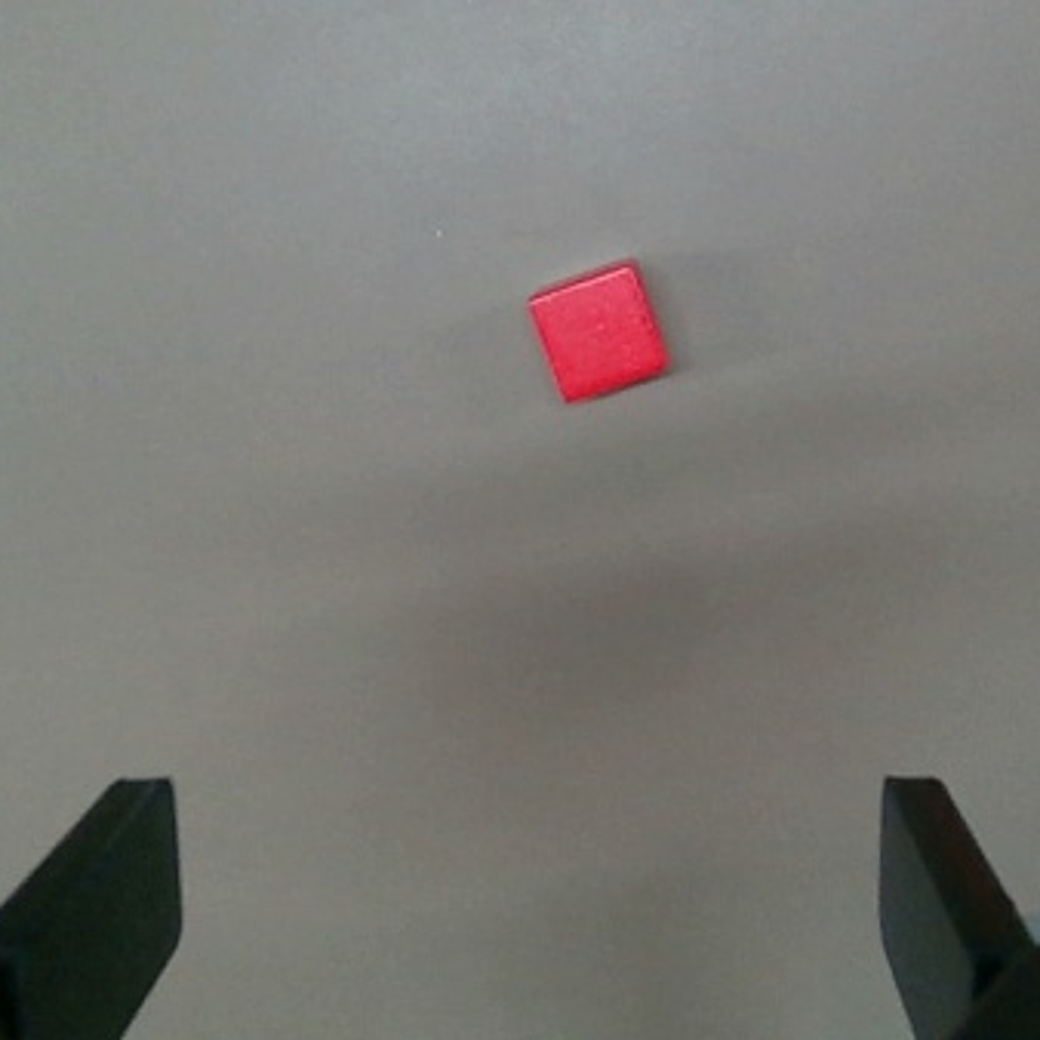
> narrower than 100 millimetres, the red block at pixel (592, 318)? Answer yes or no.
Yes
> Looking at this photo, what's the depth of the red block at pixel (592, 318)? Reply in plain English.
I'd estimate 524 millimetres.
